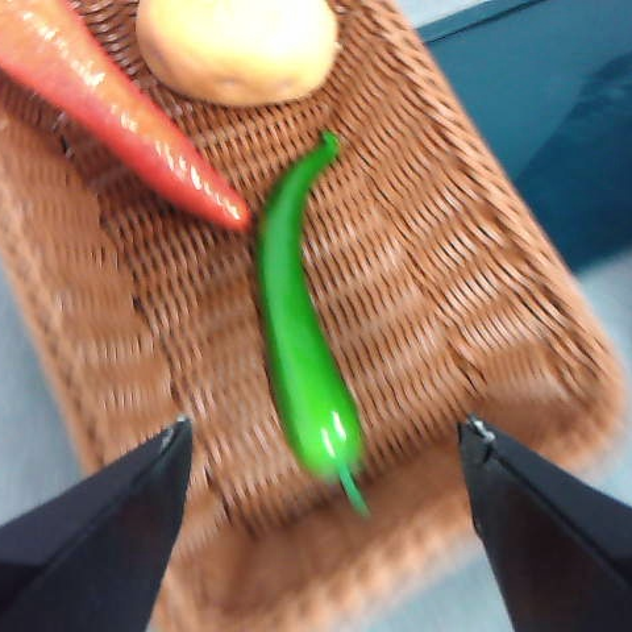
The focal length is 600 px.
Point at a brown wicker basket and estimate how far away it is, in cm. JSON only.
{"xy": [462, 303], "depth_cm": 27.4}
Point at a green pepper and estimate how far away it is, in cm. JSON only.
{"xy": [299, 331], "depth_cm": 24.6}
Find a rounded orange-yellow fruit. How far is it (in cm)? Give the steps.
Location: (236, 48)
Edges: (141, 53), (337, 53)
Size in pixels = 337 - 141 = 196 px
True size ≈ 9.0 cm
Depth = focal length × true size / size in pixels = 600 × 9.0 / 196 = 27.6 cm
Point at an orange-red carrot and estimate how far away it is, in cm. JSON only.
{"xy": [95, 99], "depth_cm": 25.1}
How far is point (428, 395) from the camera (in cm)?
27.4
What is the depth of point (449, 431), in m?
0.27
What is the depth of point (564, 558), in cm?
8.8
